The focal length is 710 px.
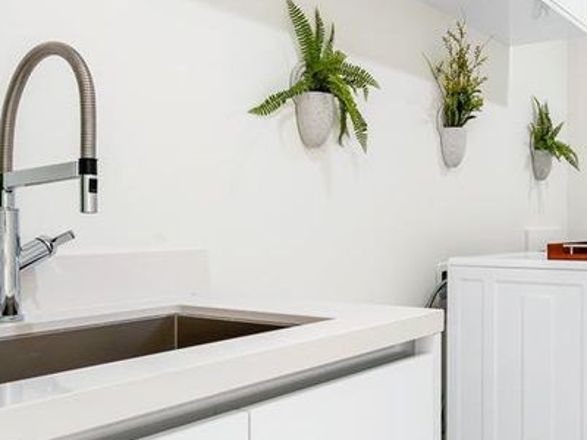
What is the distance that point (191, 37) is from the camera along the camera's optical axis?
171cm

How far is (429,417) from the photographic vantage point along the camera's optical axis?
126 centimetres

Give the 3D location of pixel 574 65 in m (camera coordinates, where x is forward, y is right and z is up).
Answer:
(3.61, 1.50, 0.84)

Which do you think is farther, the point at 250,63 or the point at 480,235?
the point at 480,235

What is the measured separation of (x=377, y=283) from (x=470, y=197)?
0.69m

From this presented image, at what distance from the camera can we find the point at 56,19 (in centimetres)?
149

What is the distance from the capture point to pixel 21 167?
1.46 metres

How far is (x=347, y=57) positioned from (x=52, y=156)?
3.11 ft

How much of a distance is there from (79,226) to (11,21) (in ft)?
1.30

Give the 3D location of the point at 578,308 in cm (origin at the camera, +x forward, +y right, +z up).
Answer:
(195, 83, -26)

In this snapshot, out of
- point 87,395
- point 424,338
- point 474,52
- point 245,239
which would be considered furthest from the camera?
point 474,52

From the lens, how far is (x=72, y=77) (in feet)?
5.04

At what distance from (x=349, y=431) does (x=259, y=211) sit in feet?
2.85

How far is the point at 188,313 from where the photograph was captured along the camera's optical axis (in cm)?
149

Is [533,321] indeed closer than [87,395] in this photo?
No

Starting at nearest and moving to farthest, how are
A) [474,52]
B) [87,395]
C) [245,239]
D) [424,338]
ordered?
[87,395]
[424,338]
[245,239]
[474,52]

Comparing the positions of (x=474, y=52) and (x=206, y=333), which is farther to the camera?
(x=474, y=52)

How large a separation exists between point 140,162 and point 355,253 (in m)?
0.78

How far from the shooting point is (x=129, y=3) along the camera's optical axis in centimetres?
161

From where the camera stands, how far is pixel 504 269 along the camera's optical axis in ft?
6.95

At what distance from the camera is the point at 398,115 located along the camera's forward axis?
2321 millimetres

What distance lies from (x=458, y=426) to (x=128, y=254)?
49.0 inches

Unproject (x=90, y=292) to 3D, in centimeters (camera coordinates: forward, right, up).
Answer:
(149, -38, -14)
